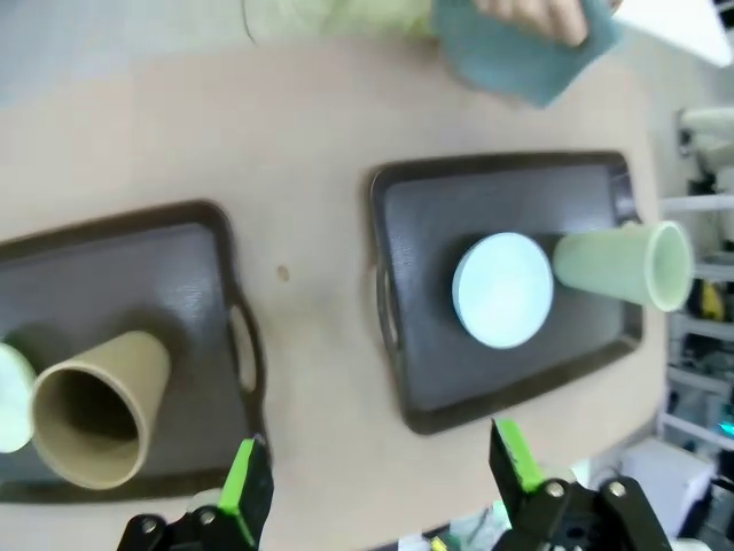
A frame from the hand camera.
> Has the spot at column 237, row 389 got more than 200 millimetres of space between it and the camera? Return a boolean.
True
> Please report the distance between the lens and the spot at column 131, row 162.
Approximately 334 millimetres
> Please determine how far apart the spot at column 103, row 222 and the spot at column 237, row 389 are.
Approximately 202 millimetres
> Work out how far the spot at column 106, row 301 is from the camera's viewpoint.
Approximately 335 millimetres
